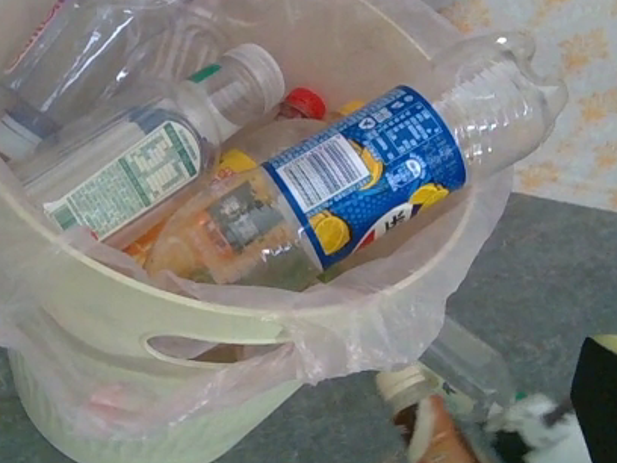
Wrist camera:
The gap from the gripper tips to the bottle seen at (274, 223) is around 15.6 cm.
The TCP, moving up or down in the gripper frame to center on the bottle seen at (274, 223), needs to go 6.5 cm down.
